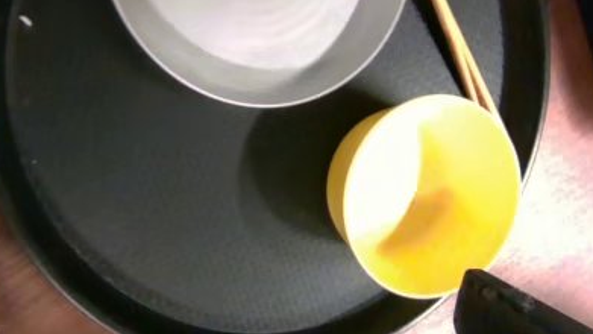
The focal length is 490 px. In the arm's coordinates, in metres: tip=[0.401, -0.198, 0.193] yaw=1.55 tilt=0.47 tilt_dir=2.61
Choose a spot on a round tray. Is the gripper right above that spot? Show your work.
Round tray: at (156, 184)
Going straight down, the gripper lands at: (139, 167)
Error right in the picture ≈ 0.010 m
Error up in the picture ≈ -0.011 m
Picture right, in the arm's axes = (cos(yaw), sin(yaw)) = (cos(1.55), sin(1.55)) = (0.021, 1.000)
Picture up, in the arm's axes = (-sin(yaw), cos(yaw)) = (-1.000, 0.021)
Move = error right × picture right + error up × picture up = 0.010 × (0.021, 1.000) + (-0.011) × (-1.000, 0.021) = (0.011, 0.010) m
New position = tip + move = (0.401, -0.198) + (0.011, 0.010) = (0.412, -0.188) m
Distance to move = √(0.011² + 0.010²) = 0.015 m
Lined up (within 0.02 m)? 0.015 < 0.02, so yes
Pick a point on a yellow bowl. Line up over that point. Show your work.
Yellow bowl: at (423, 178)
Going straight down, the gripper lands at: (139, 167)
Error right in the picture ≈ 0.191 m
Error up in the picture ≈ -0.012 m
Picture right, in the arm's axes = (cos(yaw), sin(yaw)) = (cos(1.55), sin(1.55)) = (0.021, 1.000)
Picture up, in the arm's axes = (-sin(yaw), cos(yaw)) = (-1.000, 0.021)
Move = error right × picture right + error up × picture up = 0.191 × (0.021, 1.000) + (-0.012) × (-1.000, 0.021) = (0.016, 0.191) m
New position = tip + move = (0.401, -0.198) + (0.016, 0.191) = (0.417, -0.007) m
Distance to move = √(0.016² + 0.191²) = 0.192 m
Lined up to begin with (within 0.02 m)? 0.192 ≥ 0.02, so no
